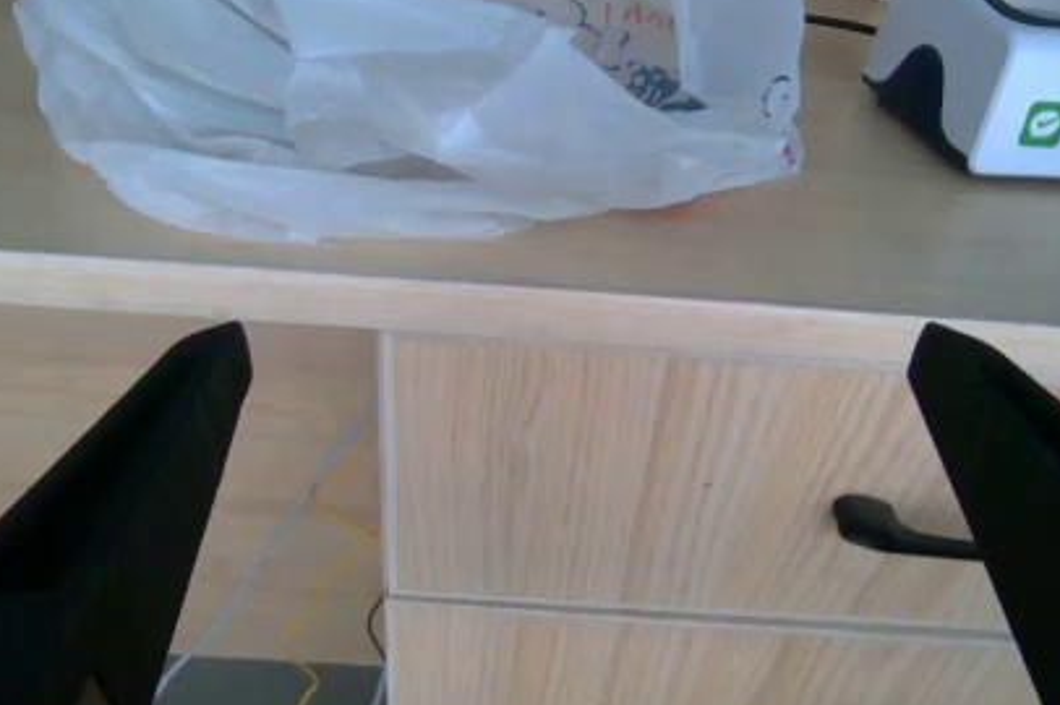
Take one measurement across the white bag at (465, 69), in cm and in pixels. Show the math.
True size ≈ 27.1 cm
Edge pixels: (37, 69), (797, 69)
Size in the image = 797 − 37 = 760 px
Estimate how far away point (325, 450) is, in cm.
92.2
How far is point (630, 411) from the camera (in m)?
0.28
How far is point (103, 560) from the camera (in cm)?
8.2
